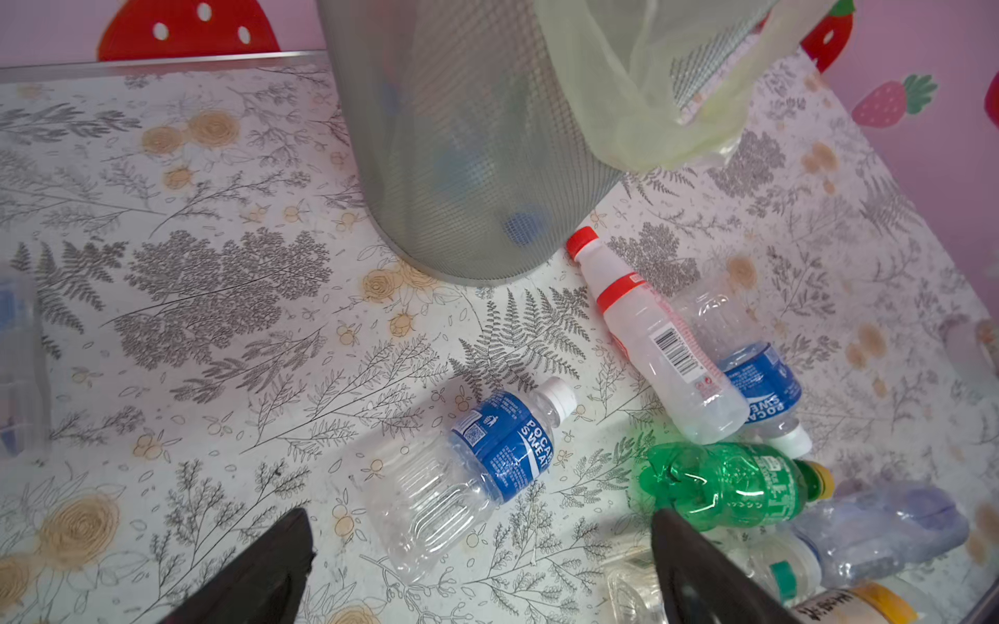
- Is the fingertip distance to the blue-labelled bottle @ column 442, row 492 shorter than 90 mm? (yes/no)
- No
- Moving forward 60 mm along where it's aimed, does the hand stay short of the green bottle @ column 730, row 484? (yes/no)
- Yes
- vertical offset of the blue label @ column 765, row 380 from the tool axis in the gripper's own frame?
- Go 8.0 cm down.
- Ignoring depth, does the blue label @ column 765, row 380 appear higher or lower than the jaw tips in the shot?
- The blue label @ column 765, row 380 is higher in the shot.
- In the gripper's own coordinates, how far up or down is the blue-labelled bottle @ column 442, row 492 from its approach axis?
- Move 14.0 cm down.
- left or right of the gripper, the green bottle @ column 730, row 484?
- I'd say right.
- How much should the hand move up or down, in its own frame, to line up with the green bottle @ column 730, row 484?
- The gripper should go 12.7 cm down.
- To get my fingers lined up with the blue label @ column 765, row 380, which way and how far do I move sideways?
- Should be 23.8 cm to the right.
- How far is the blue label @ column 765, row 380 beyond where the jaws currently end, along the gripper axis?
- 17.9 cm ahead.
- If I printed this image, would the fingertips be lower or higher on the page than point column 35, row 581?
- In the image, the fingertips appear higher than point column 35, row 581.
